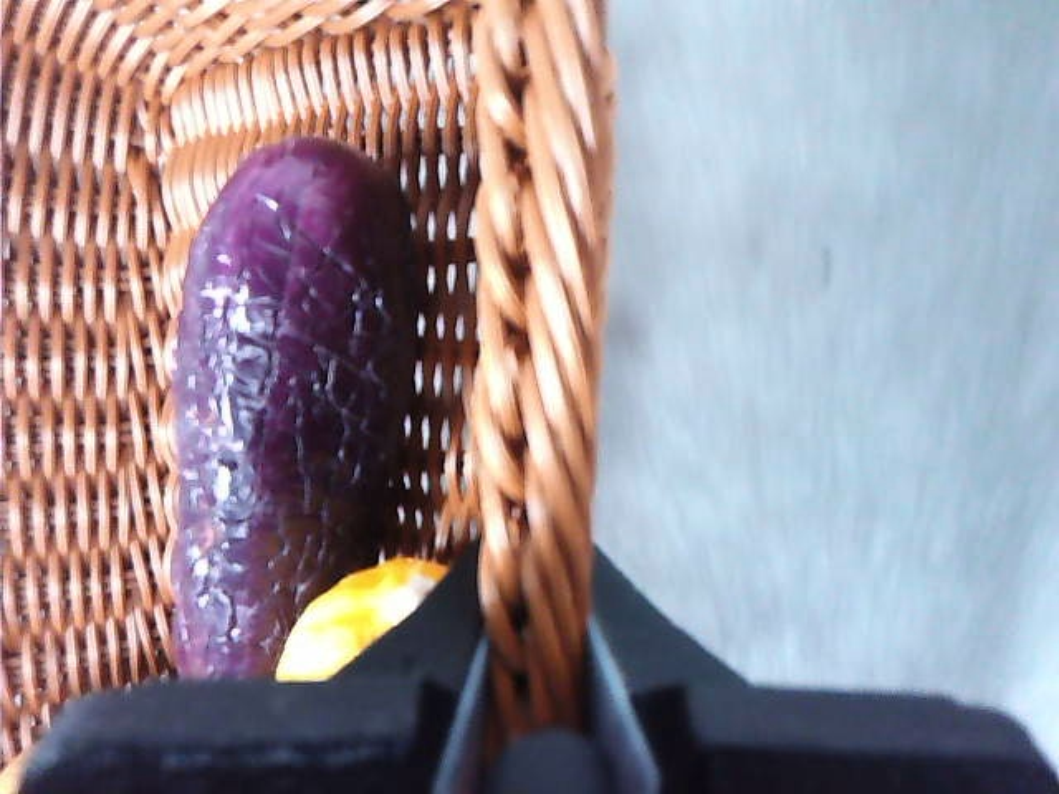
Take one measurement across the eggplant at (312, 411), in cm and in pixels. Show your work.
Physical size ≈ 4.9 cm
Endpoints: (173, 401), (404, 419)
Apparent size = √((404 - 173)² + (419 - 401)²) = 232 px
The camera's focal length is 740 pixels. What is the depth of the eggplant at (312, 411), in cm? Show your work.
Depth = focal length · physical size / apparent size = 740 · 4.9 / 232 = 15.6 cm
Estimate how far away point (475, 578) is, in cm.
10.4
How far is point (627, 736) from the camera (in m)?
0.07
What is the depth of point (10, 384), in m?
0.21
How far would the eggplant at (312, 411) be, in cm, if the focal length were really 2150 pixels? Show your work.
Depth = focal length · physical size / apparent size = 2150 · 4.9 / 232 = 45.4 cm
